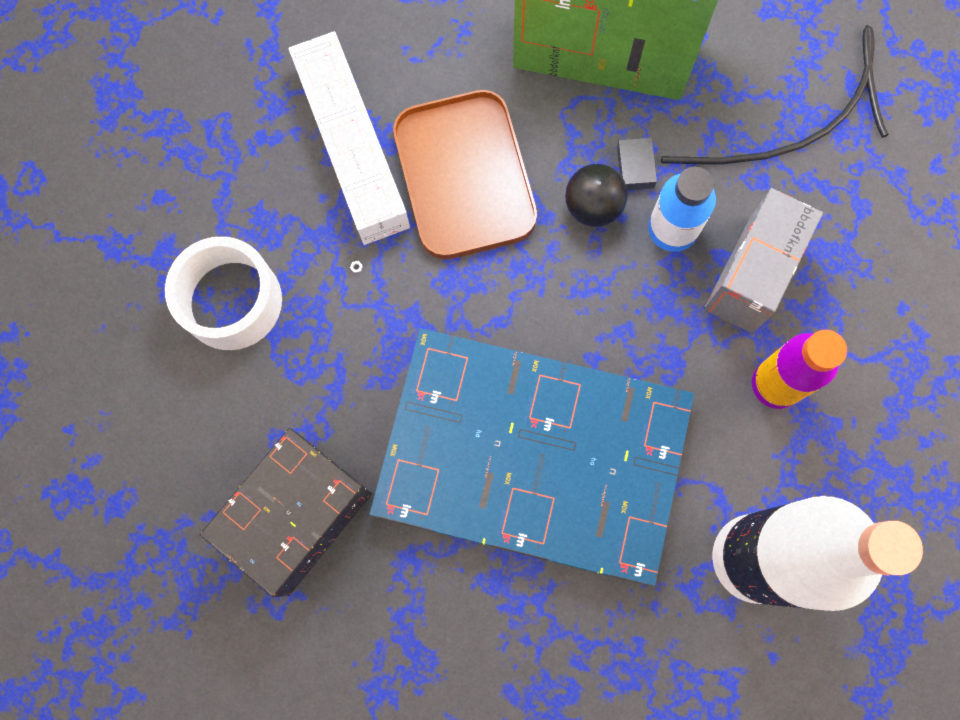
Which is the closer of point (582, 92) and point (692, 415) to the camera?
point (692, 415)

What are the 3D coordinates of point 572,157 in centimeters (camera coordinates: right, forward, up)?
(8.8, 92.1, 19.3)

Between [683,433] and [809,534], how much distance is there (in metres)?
0.218

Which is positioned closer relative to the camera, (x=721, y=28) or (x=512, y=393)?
(x=512, y=393)

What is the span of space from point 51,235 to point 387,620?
18.89 inches

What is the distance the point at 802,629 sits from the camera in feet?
2.698

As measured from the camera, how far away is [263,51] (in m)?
0.953

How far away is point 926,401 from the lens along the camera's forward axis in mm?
863

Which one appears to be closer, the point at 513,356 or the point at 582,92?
the point at 513,356

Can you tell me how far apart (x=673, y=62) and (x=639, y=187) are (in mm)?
115

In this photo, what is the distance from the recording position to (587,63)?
2.967 feet

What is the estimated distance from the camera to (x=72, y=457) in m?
0.867

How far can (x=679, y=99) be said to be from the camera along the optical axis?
36.61 inches

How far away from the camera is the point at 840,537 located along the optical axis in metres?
0.592

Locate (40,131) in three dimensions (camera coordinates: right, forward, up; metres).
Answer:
(-0.427, 0.938, 0.222)

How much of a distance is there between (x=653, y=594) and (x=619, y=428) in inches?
5.72

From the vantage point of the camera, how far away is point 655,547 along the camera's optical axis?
81.4 cm

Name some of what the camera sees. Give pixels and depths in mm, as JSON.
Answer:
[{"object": "bottle", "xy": [682, 209], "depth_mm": 818}, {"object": "block", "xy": [637, 163], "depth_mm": 901}]
